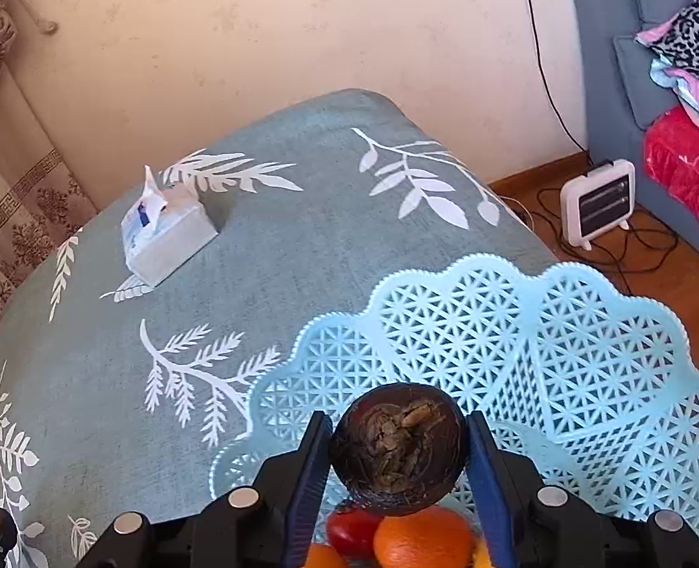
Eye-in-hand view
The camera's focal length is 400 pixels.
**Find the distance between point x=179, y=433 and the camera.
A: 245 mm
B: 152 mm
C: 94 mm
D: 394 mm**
A

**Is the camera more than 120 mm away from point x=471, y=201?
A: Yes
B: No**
A

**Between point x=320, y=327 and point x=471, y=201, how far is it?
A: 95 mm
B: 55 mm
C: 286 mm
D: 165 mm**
D

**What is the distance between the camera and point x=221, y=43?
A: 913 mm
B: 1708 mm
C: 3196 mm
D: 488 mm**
A

